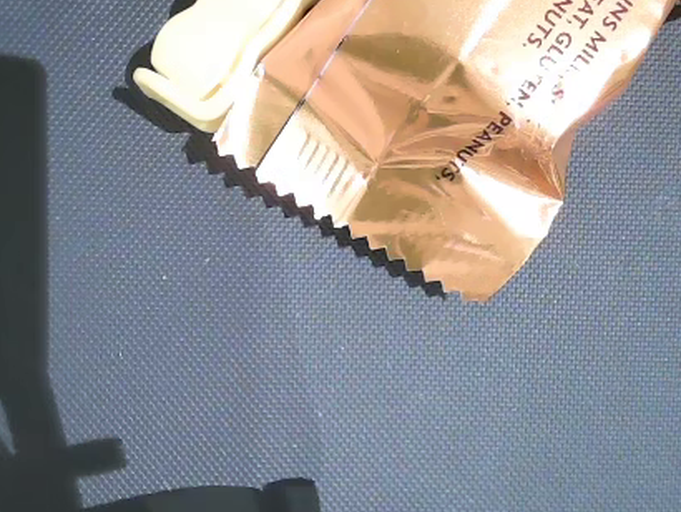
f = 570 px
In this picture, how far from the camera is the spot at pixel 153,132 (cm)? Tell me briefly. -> Close to 11.9cm.
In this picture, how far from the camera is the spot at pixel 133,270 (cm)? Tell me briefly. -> Close to 11.5cm.
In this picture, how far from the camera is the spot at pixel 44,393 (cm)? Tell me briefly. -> Close to 10.8cm.
